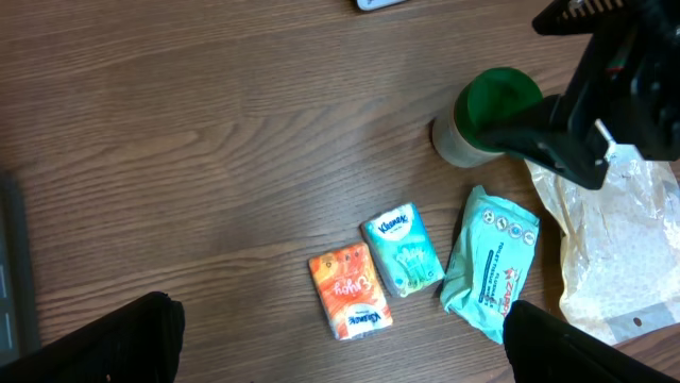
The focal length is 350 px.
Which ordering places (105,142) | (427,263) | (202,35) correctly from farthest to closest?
(202,35) → (105,142) → (427,263)

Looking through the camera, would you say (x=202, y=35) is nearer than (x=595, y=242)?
No

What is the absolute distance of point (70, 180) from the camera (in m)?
0.313

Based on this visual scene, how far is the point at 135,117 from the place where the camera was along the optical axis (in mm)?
327

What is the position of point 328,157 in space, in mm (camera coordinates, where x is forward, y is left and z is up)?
(338, 13, 34)

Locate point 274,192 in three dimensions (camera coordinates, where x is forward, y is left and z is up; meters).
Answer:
(0.328, 0.064, 0.000)

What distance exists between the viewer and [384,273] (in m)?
0.306

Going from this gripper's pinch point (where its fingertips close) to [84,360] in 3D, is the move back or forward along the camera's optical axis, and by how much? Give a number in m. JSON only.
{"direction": "back", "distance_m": 0.032}

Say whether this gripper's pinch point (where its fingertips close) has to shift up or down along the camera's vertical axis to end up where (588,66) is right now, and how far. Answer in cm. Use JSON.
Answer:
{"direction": "up", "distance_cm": 9.6}

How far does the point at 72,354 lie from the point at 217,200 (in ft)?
0.889

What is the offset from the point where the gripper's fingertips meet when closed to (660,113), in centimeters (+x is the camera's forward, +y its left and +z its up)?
(6.8, -15.3, 7.2)

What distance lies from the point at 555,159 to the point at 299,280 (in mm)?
226

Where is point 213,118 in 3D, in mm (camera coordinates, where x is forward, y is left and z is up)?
(334, 125, 72)

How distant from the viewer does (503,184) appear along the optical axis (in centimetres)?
35.1

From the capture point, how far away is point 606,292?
1.032 ft

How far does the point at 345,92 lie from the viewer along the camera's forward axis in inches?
13.81

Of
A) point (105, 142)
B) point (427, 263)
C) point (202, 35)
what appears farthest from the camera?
point (202, 35)

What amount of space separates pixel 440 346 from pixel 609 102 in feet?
0.807

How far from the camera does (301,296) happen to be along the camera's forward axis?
316 millimetres

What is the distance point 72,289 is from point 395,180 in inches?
12.12

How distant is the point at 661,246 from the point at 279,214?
0.357 metres

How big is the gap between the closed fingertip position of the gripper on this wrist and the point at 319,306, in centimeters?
23.3

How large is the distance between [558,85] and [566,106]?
25.3 cm

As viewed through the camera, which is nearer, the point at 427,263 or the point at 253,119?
the point at 427,263

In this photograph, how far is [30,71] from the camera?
325 mm

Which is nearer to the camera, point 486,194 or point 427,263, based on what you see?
point 427,263

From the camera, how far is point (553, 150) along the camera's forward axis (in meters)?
0.194
